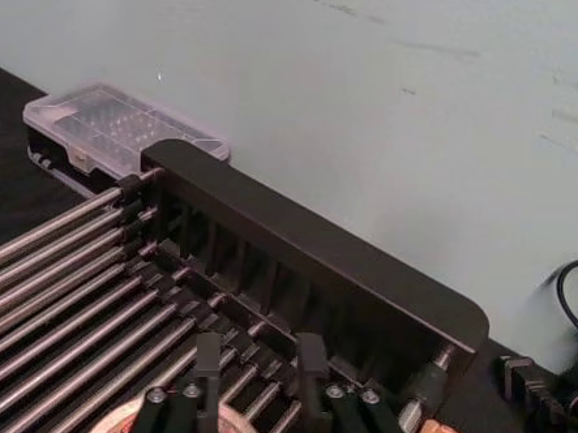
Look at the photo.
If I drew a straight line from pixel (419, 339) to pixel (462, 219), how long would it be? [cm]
around 11.0 centimetres

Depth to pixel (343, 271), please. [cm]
around 25.8 centimetres

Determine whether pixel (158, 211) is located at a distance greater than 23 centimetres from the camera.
yes

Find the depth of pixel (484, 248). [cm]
around 32.9 centimetres

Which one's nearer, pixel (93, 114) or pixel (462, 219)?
pixel (462, 219)

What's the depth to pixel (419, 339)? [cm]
around 24.7 centimetres

